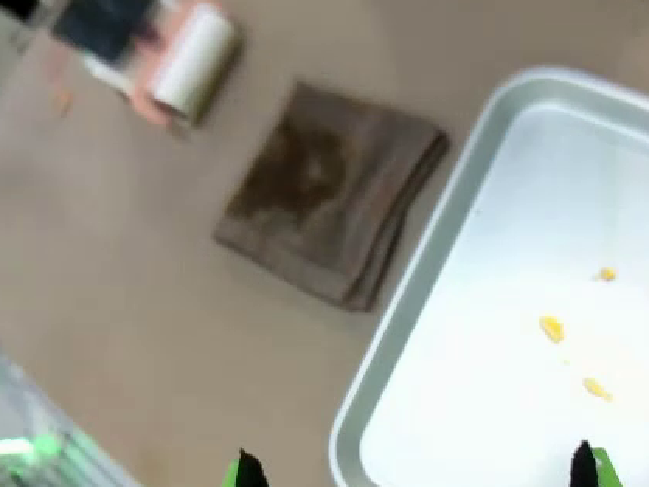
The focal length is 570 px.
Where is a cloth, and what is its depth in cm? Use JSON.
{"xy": [319, 208], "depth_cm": 44.9}
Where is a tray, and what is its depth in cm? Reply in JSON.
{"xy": [579, 177], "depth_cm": 40.3}
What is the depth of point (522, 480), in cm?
37.6
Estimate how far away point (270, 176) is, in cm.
47.5
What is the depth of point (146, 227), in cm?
52.6
